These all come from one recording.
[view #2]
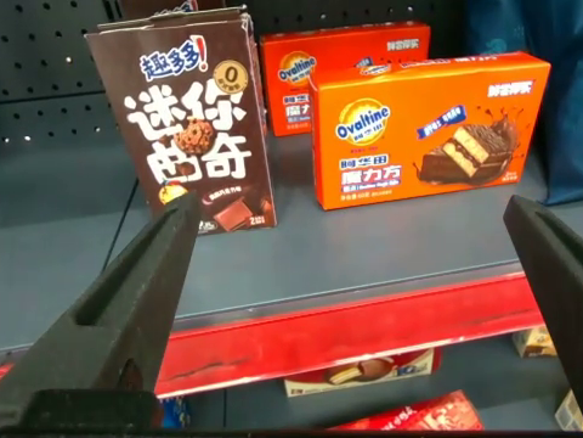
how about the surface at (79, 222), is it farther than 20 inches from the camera No
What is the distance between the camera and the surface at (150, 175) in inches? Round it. 11 inches
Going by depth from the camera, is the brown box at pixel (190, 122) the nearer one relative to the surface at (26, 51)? Yes
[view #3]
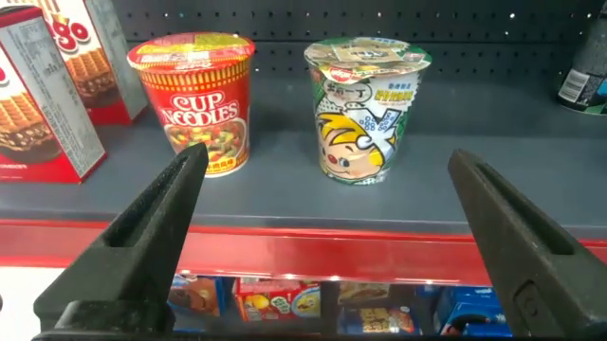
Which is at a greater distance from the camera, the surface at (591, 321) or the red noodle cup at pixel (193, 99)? The red noodle cup at pixel (193, 99)
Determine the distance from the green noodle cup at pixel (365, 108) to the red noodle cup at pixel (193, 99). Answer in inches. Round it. 5 inches
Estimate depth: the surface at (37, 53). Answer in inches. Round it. 9 inches
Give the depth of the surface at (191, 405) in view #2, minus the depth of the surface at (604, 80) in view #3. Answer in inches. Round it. 11 inches
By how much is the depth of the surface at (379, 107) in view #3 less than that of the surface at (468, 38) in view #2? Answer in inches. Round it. 7 inches
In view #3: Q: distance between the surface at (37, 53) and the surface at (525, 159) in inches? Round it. 17 inches
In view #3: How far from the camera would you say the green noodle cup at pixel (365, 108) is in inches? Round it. 8 inches
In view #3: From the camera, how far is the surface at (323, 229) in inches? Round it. 9 inches
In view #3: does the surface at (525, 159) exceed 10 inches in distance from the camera Yes
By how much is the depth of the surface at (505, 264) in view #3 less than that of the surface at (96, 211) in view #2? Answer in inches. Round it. 11 inches
